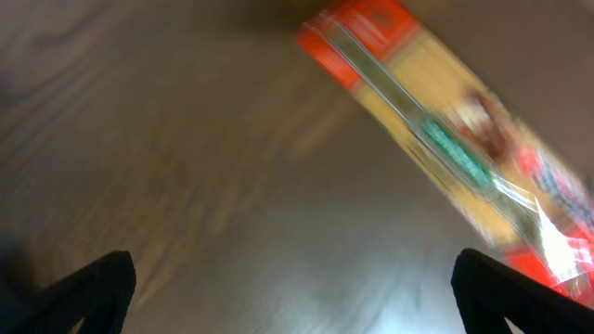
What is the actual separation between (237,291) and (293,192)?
11.8 cm

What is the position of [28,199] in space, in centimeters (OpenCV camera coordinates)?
(-29.7, 3.8, 33.3)

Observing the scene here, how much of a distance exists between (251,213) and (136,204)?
0.12 m

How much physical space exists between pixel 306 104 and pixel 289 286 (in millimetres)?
178

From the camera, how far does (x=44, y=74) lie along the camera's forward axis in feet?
1.06

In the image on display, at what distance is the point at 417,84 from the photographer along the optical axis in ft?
0.79

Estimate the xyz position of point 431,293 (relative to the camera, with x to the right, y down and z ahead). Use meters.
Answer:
(0.127, 0.119, 0.278)

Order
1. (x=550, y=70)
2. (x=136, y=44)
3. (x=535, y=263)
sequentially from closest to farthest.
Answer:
(x=535, y=263), (x=550, y=70), (x=136, y=44)

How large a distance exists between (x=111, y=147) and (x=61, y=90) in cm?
8.5

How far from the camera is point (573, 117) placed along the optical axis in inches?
9.99

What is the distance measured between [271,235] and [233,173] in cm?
7.1

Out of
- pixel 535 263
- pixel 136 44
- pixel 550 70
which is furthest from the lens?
pixel 136 44

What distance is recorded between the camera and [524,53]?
25.7 centimetres

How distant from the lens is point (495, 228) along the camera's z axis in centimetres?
24.1

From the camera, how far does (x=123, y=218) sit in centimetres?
31.8

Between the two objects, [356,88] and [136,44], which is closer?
[356,88]

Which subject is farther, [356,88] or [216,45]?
[216,45]

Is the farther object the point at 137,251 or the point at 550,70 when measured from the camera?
the point at 137,251

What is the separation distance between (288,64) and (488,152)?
187mm

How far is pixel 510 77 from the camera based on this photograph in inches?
10.21

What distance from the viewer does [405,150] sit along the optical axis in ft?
0.90

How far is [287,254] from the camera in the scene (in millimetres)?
296

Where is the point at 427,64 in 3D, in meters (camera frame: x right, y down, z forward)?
(0.106, -0.080, 0.238)
